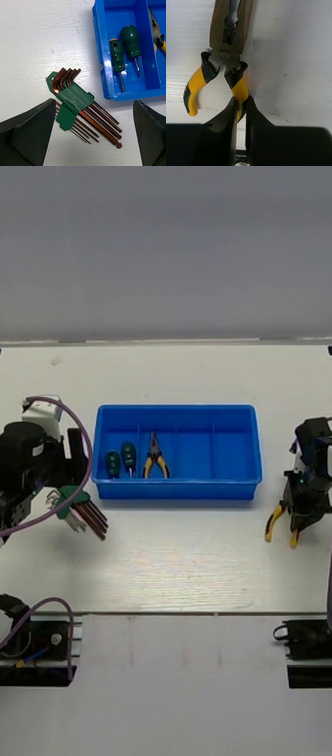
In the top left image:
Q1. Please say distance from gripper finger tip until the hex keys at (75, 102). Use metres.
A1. 0.151 m

